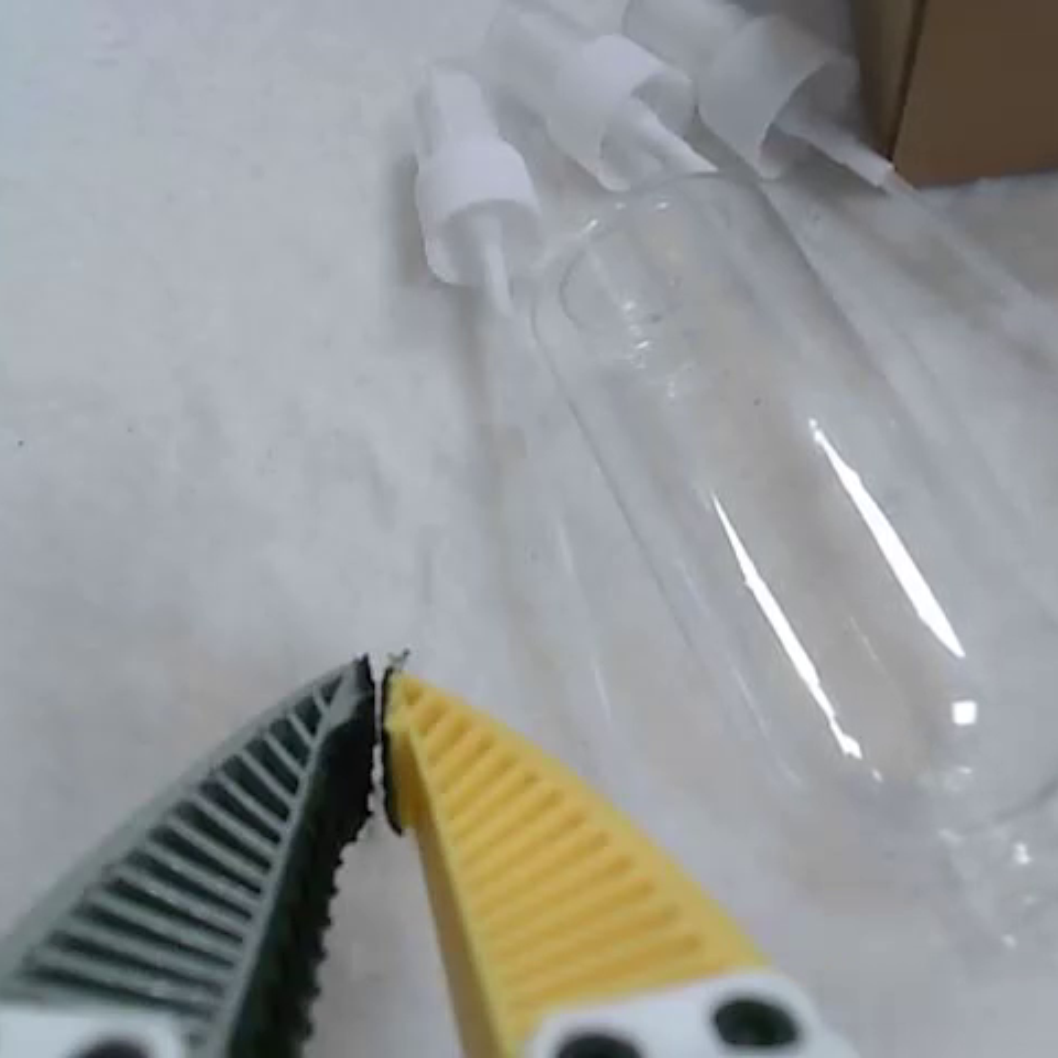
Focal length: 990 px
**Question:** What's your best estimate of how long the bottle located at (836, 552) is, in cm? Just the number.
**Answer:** 13.7

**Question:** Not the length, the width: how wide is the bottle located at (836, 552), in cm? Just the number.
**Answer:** 5.1

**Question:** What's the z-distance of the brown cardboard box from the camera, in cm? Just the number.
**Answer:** 15.1

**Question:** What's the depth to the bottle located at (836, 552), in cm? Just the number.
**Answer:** 15.6

